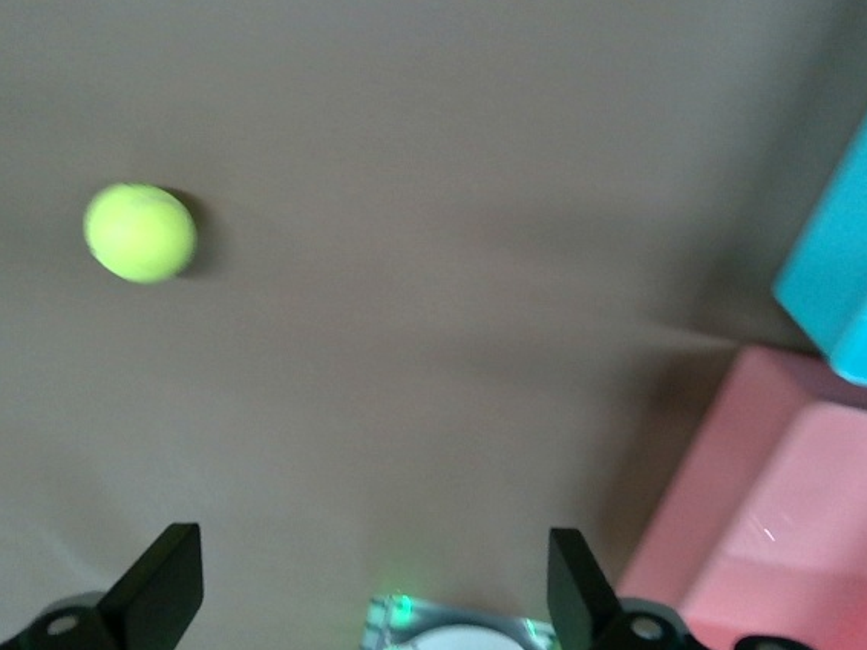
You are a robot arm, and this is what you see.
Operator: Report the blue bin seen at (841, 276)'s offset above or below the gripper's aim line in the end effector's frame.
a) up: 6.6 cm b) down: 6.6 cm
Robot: a) up: 6.6 cm
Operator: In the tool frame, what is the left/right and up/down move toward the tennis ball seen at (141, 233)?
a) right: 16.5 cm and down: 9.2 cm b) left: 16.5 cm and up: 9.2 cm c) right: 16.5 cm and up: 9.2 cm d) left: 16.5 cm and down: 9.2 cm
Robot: b) left: 16.5 cm and up: 9.2 cm
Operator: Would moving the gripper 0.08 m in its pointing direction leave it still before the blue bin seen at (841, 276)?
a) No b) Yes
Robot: b) Yes
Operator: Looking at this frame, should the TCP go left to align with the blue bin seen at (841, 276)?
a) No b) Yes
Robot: a) No
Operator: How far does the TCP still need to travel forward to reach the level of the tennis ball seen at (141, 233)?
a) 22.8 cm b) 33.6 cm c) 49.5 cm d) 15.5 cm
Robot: a) 22.8 cm
